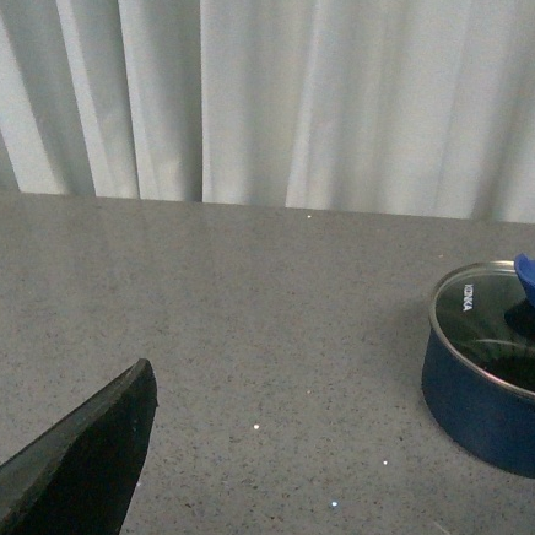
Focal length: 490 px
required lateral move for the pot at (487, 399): Right
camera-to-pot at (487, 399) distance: 33.2 cm
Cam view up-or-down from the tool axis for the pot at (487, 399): Down
